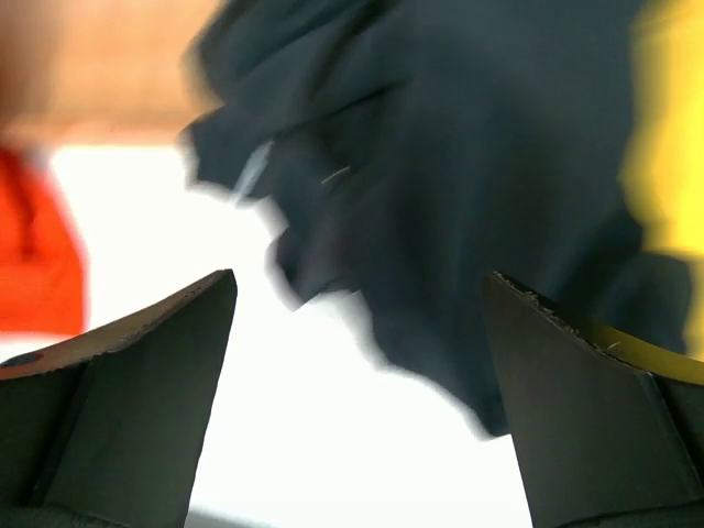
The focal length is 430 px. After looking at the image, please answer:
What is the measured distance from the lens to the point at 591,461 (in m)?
0.08

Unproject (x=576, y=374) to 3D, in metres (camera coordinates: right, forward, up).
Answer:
(0.044, 0.087, -0.024)

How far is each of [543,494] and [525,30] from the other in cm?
19.9

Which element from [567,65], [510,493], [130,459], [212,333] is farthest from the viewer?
[510,493]

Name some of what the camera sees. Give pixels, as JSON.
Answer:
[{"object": "black shorts", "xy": [440, 165]}]

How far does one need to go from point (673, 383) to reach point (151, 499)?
10.5cm

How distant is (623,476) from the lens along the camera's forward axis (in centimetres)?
7.2

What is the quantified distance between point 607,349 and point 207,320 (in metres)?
0.10

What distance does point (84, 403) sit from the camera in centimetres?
6.9

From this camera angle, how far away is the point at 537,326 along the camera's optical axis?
4.26 inches

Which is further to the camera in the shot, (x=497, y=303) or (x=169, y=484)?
(x=497, y=303)

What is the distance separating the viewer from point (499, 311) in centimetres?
13.9

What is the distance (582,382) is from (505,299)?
5.1 cm

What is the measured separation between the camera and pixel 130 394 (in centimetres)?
8.3

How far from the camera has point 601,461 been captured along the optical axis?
0.257 feet

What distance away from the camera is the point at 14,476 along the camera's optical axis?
5.7cm

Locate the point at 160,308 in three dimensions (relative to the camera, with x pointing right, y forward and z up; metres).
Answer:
(-0.049, 0.103, -0.012)

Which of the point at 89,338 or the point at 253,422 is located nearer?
the point at 89,338
